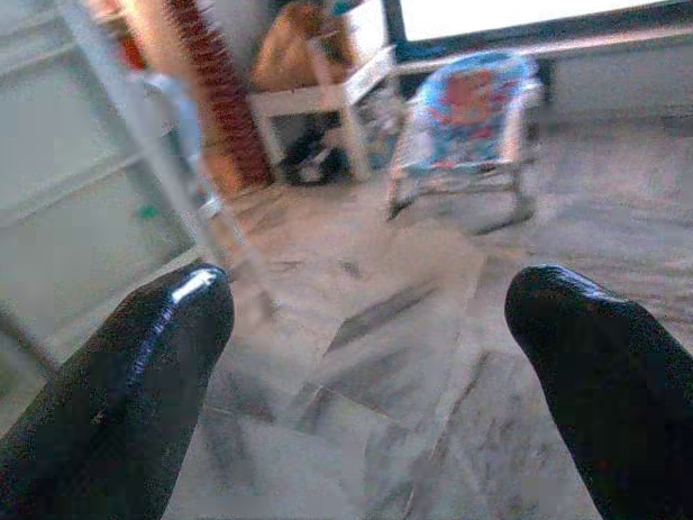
How far away from the viewer does pixel (243, 462) sit? I need it in meters.
=> 0.990 metres.
What is the distance between the camera and pixel (292, 410)? I need it in meters.
=> 1.065 metres.
Work out how far pixel (154, 213) is from the camera's viewpoint. I need it in meters.
=> 0.934 metres.
Is the separation between pixel (19, 170) and the camera under 1.9 metres? True or false?
=> True.
between pixel (17, 106) and pixel (312, 390) which is further from camera
=> Pixel (312, 390).
